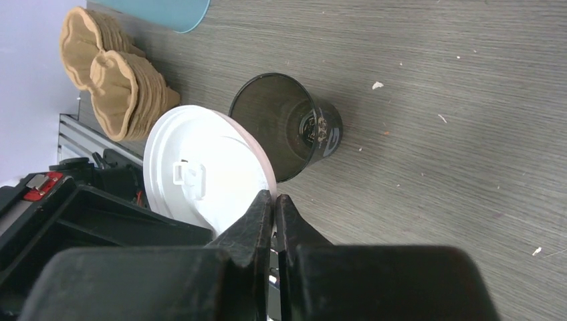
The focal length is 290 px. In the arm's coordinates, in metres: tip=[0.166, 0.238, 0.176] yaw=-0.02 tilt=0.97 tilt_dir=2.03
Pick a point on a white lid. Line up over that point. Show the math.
White lid: pixel (207, 167)
Where the gripper would land: (369, 175)
Gap right in the picture ≈ -0.046 m
Gap up in the picture ≈ 0.015 m
Picture right, in the arm's axes = (cos(yaw), sin(yaw)) = (cos(-0.02), sin(-0.02)) = (1.000, -0.020)
Picture up, in the arm's axes = (-sin(yaw), cos(yaw)) = (0.020, 1.000)
Move = gap right * picture right + gap up * picture up = -0.046 * (1.000, -0.020) + 0.015 * (0.020, 1.000) = (-0.046, 0.016) m
Goal = tip + move = (0.166, 0.238) + (-0.046, 0.016) = (0.120, 0.254) m
Distance to move = sqrt((-0.046)^2 + 0.016^2) = 0.049 m
Already lined up (within 0.02 m)? 0.049 >= 0.02, so no
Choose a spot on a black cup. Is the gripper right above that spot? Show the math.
Black cup: pixel (290, 120)
Where the gripper would land: (369, 175)
Gap right in the picture ≈ -0.079 m
Gap up in the picture ≈ 0.057 m
Picture right, in the arm's axes = (cos(yaw), sin(yaw)) = (cos(-0.02), sin(-0.02)) = (1.000, -0.020)
Picture up, in the arm's axes = (-sin(yaw), cos(yaw)) = (0.020, 1.000)
Move = gap right * picture right + gap up * picture up = -0.079 * (1.000, -0.020) + 0.057 * (0.020, 1.000) = (-0.078, 0.059) m
Goal = tip + move = (0.166, 0.238) + (-0.078, 0.059) = (0.088, 0.297) m
Distance to move = sqrt((-0.078)^2 + 0.059^2) = 0.098 m
Lined up (within 0.02 m)? 0.098 >= 0.02, so no
